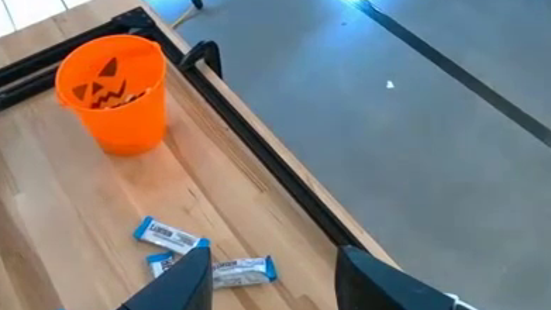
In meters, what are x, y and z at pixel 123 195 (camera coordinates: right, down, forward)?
(-0.211, 0.056, 0.618)

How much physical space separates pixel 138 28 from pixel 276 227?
17.65 inches

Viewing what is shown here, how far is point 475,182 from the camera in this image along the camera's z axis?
1.71 meters

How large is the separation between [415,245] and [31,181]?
1.26 meters

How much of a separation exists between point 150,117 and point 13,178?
0.22 m

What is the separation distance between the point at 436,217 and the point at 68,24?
4.277 feet

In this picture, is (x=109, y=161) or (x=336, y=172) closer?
(x=109, y=161)

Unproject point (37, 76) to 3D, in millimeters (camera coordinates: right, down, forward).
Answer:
(-399, -131, 742)

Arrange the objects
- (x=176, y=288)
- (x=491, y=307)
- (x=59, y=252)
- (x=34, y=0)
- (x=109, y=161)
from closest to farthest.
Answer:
(x=176, y=288) < (x=59, y=252) < (x=109, y=161) < (x=491, y=307) < (x=34, y=0)

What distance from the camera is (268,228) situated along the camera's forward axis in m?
0.59

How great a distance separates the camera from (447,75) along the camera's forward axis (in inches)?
80.78

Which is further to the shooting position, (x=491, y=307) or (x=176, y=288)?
(x=491, y=307)

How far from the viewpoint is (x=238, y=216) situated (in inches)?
23.74

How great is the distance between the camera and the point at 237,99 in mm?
721

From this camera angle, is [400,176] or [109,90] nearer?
[109,90]

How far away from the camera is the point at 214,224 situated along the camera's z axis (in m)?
0.59

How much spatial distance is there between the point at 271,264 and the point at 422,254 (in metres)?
1.11

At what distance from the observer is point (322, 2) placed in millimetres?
2365

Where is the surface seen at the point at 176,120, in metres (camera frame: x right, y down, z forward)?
(-0.153, -0.053, 0.702)

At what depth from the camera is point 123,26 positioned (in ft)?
2.65

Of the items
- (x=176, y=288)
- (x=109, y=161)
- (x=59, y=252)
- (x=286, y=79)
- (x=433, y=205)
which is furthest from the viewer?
(x=286, y=79)

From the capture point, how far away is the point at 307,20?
227.0 cm

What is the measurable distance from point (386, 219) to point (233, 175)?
3.541 ft
